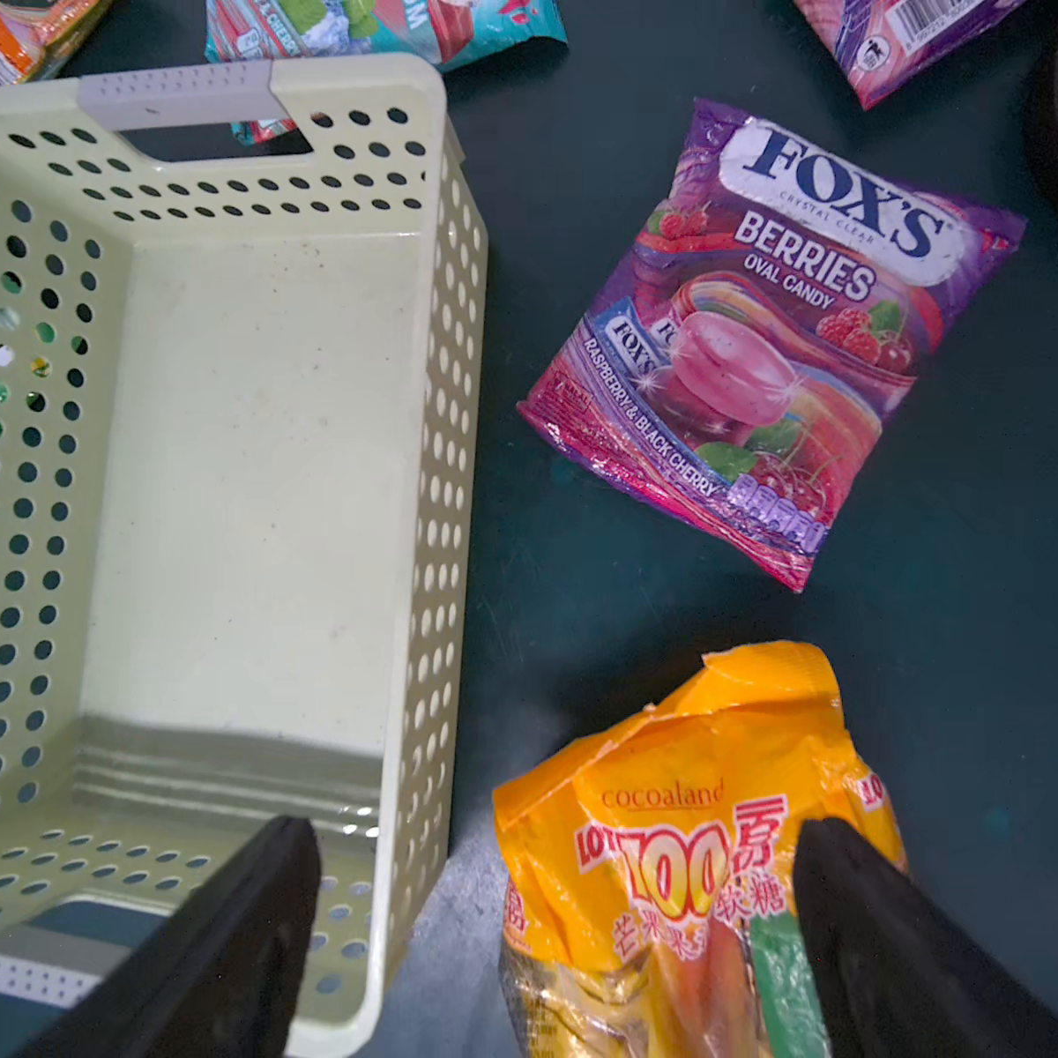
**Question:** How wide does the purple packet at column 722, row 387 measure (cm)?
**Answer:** About 12.2 cm across.

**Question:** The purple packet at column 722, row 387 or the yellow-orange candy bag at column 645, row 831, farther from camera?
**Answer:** The purple packet sits farther back.

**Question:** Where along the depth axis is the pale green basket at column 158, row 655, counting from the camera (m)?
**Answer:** 0.285 m or so.

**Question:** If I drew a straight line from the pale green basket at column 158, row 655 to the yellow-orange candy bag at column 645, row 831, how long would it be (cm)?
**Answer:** I get 24.0 cm.

